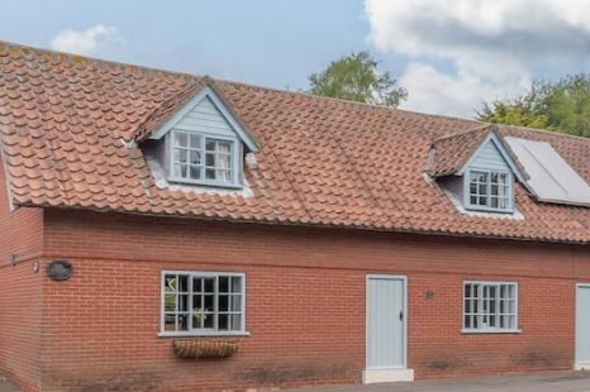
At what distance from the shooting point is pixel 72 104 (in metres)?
17.2

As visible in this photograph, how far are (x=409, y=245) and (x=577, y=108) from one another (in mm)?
34348

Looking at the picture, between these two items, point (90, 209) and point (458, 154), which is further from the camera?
point (458, 154)

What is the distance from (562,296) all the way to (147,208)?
36.4 feet

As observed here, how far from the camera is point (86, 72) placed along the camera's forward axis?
1836 centimetres

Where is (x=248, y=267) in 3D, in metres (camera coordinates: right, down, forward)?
(-0.87, 1.35, 16.75)

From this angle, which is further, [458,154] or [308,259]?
[458,154]

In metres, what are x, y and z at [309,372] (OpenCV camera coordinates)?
(0.29, 3.46, 17.39)

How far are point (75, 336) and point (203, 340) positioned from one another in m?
2.38

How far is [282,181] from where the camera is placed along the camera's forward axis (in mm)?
17908

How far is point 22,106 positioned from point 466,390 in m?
9.91

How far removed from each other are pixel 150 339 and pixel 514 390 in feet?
22.9

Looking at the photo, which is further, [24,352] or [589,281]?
[589,281]

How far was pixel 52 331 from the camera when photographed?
14605mm

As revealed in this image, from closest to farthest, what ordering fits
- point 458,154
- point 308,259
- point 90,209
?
point 90,209 → point 308,259 → point 458,154

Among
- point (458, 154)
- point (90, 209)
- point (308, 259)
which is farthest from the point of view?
point (458, 154)

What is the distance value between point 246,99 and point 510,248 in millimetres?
6951

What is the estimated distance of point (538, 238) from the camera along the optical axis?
2050 cm

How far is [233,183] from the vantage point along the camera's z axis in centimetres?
1703

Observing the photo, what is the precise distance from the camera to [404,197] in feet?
63.9

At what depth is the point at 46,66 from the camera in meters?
17.9

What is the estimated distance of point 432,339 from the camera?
19.1 meters

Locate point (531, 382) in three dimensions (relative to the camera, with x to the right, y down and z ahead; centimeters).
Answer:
(487, 386, 1852)
